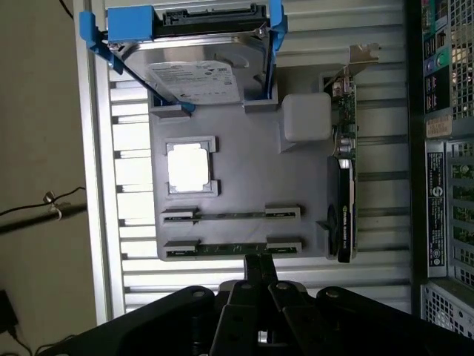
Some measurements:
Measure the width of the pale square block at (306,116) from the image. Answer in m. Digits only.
0.028
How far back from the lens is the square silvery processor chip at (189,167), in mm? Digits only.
307
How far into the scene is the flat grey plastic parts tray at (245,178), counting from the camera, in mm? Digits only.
318
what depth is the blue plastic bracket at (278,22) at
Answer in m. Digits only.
0.155
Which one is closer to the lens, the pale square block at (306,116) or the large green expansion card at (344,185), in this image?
pale square block
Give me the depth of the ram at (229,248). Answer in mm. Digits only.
313
